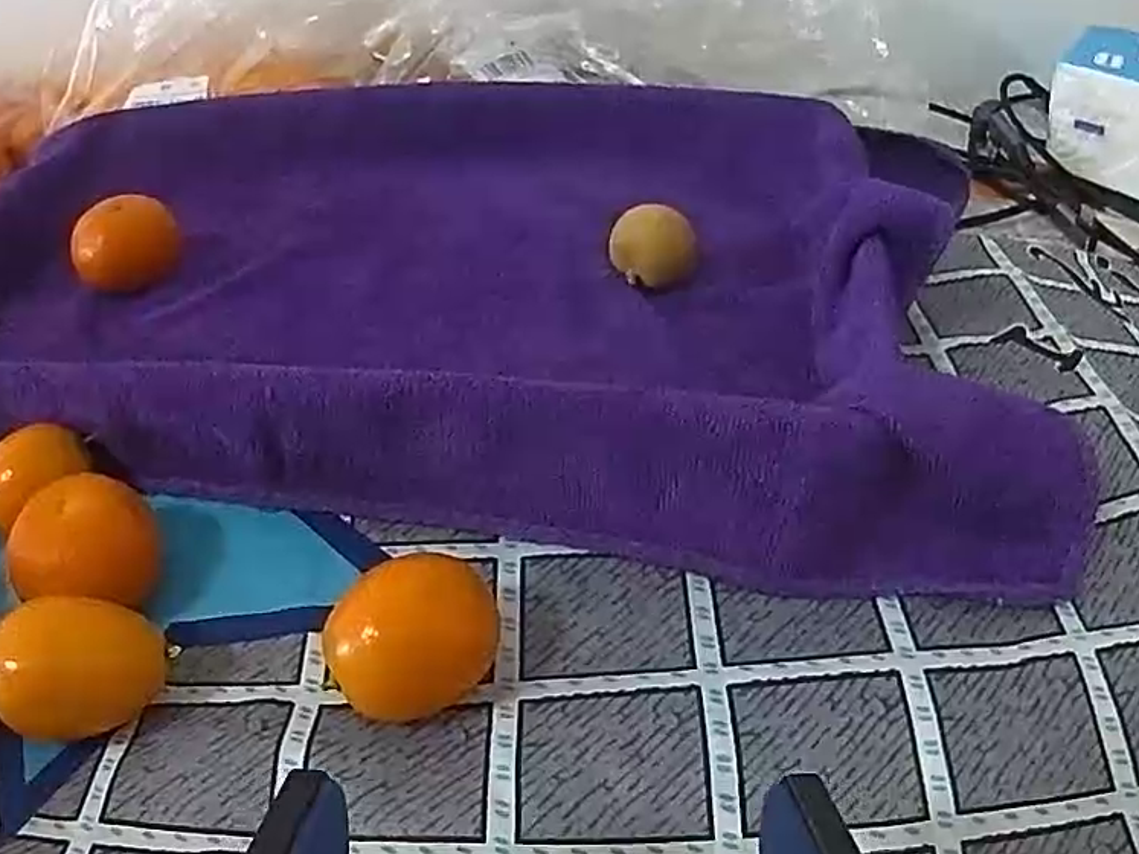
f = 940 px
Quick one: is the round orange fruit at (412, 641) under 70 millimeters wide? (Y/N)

Y

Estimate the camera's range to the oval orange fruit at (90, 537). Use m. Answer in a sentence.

The oval orange fruit at (90, 537) sits 0.196 meters from the camera.

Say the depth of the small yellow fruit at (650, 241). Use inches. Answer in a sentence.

Measured from the camera, the small yellow fruit at (650, 241) is 10.8 inches away.

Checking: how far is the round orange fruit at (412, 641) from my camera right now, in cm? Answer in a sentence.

The z-distance from the camera to the round orange fruit at (412, 641) is 17.7 centimeters.

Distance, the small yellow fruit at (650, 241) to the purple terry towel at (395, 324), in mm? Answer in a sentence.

The Euclidean distance from the small yellow fruit at (650, 241) to the purple terry towel at (395, 324) measures 81 millimeters.

